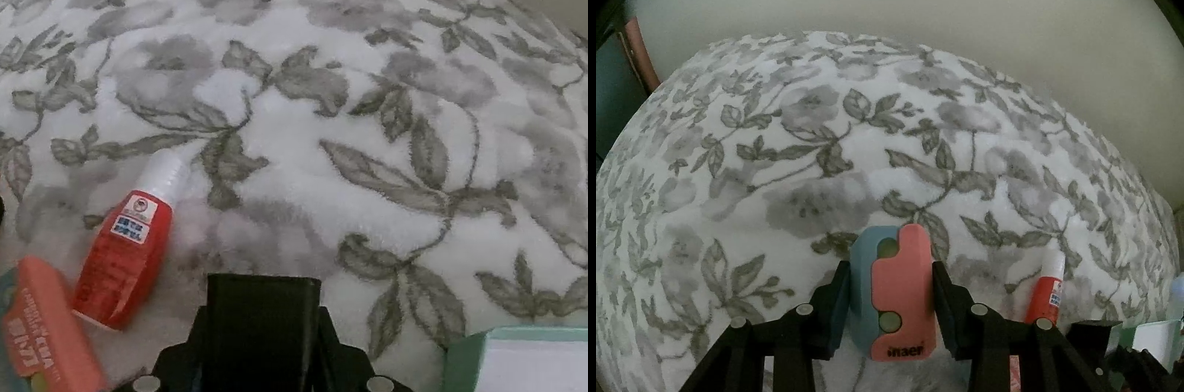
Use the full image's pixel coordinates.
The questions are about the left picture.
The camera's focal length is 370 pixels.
Which one is more in the foreground, the mint-rimmed white box at (463, 361) or the white cap at (163, 174)? -> The mint-rimmed white box.
Calculate the distance from the mint-rimmed white box at (463, 361) to the black charger at (258, 366). Answer in mm. -> 68 millimeters.
The white cap at (163, 174) — how wide is it in reality (mm)? -> 18 millimeters.
what depth is the black charger at (258, 366) at
Answer in mm. -> 88 millimeters.
